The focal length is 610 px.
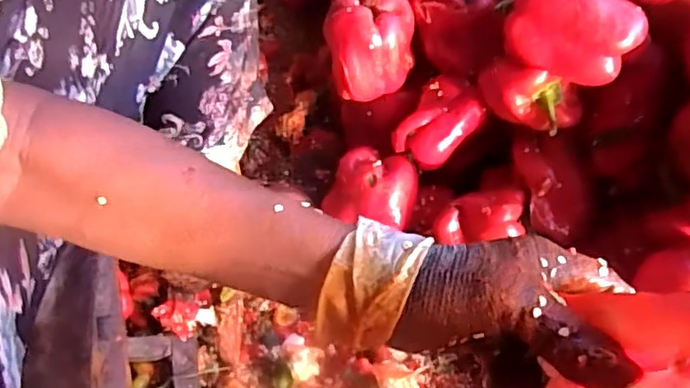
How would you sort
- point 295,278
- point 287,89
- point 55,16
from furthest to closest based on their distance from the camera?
1. point 287,89
2. point 55,16
3. point 295,278

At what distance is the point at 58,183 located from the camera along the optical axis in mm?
305

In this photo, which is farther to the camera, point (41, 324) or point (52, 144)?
point (41, 324)

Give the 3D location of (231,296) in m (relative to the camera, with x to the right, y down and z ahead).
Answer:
(-0.124, 0.112, 0.670)

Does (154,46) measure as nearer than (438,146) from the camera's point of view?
Yes

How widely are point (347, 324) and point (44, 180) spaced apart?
0.164 m

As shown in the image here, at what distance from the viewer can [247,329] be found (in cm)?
66.5

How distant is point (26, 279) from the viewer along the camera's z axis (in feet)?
1.244

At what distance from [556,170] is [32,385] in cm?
46.8

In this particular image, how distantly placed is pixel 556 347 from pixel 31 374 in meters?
0.367

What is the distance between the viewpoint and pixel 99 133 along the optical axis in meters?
0.316

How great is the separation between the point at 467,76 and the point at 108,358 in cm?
42.3

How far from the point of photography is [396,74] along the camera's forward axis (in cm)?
62.8

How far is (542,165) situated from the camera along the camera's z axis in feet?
1.888

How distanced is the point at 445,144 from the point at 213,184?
0.339m

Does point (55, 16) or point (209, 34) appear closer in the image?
point (55, 16)

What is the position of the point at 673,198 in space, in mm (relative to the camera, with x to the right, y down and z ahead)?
(294, 5, 535)

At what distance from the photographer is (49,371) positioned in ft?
1.446

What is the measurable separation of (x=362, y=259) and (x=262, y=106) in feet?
1.166

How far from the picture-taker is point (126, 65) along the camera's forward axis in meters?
0.405

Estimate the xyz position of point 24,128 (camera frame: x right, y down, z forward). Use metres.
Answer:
(-0.156, -0.032, 0.305)

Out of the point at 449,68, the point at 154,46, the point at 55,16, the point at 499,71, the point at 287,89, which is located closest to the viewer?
the point at 55,16

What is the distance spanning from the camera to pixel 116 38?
0.391m
